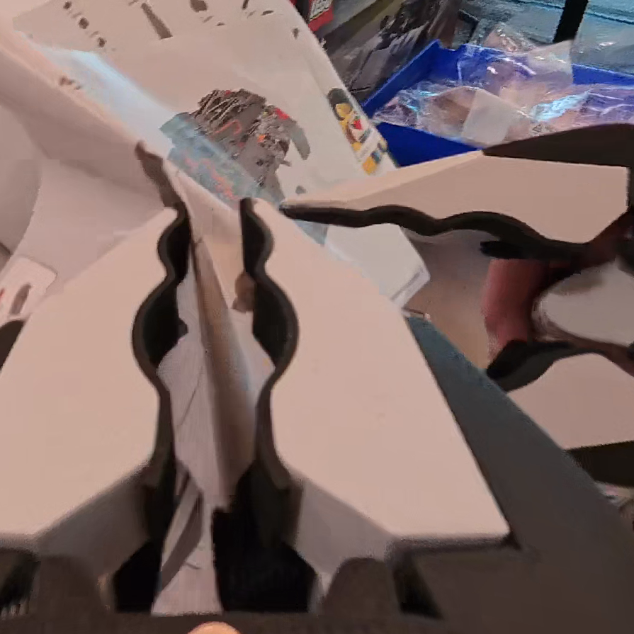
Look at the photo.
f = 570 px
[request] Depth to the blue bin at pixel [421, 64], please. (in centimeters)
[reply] 70.6
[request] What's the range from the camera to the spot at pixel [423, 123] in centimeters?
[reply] 58.2
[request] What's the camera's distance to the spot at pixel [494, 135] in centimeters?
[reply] 56.8
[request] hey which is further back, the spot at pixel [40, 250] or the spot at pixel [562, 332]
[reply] spot at pixel [562, 332]
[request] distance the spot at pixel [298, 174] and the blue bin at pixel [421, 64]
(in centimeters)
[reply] 46.8
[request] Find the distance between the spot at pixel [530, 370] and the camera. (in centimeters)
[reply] 18.2
